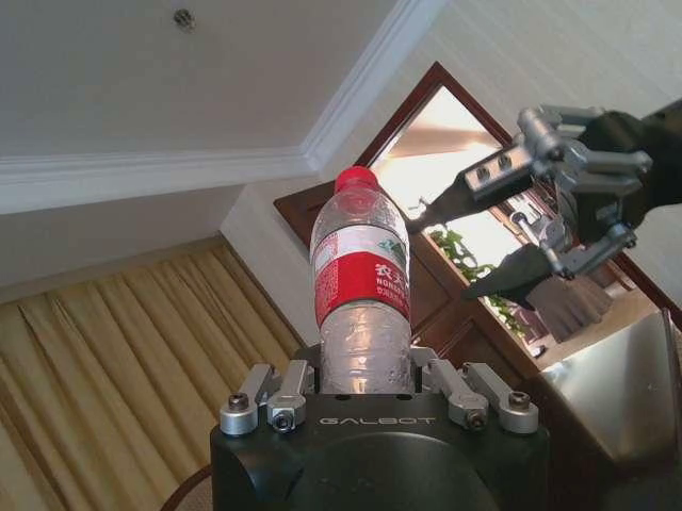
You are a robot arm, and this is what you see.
Need depth of point (412, 56) from the camera.
(A) 10.6 m
(B) 5.2 m
(C) 2.6 m
(D) 21.7 m
Answer:
C
Find the distance between point (76, 147) and the camera.
(A) 0.4 m
(B) 1.9 m
(C) 0.6 m
(D) 1.1 m
Answer:
B
What depth does the camera see point (265, 312) at?
(A) 3.1 m
(B) 5.6 m
(C) 10.3 m
Answer:
A
Point (363, 88) and point (222, 246): which one is nearer to the camera?
(A) point (363, 88)
(B) point (222, 246)
Answer:
A
Can you tell how far point (438, 17) is from the camera?
(A) 3.9 m
(B) 2.4 m
Answer:
B
Determine the distance from point (76, 147) to point (438, 17).
(A) 1.2 m
(B) 2.1 m
(C) 3.7 m
(D) 6.6 m
Answer:
B
What's the length of the vector from point (137, 228) to point (222, 246)?
(A) 1.6 m
(B) 3.8 m
(C) 1.0 m
(D) 2.5 m
Answer:
C
